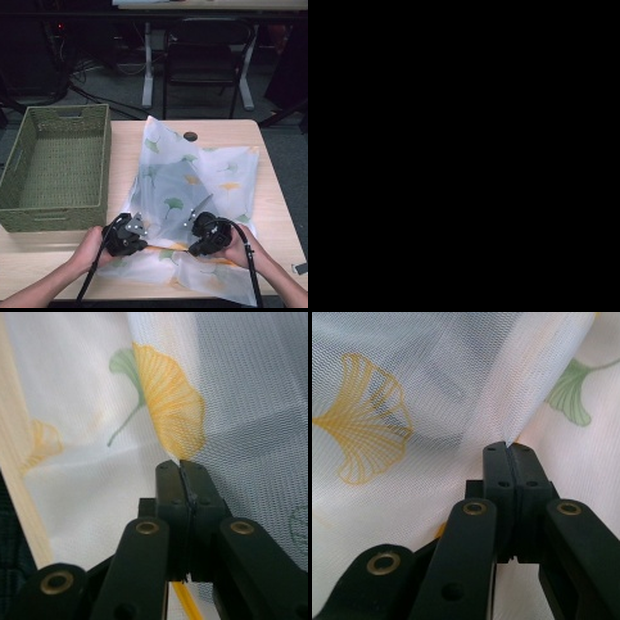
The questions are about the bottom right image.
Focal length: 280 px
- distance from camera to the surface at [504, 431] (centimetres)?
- 11.9 centimetres
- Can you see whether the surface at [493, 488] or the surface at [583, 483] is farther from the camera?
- The surface at [583, 483]
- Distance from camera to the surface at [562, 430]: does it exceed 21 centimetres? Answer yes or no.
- No
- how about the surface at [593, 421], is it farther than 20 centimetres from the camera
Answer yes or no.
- No
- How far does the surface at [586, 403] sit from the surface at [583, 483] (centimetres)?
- 4.1 centimetres
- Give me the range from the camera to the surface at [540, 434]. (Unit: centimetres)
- 12.9 centimetres
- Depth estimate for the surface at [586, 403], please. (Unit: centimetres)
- 13.3 centimetres
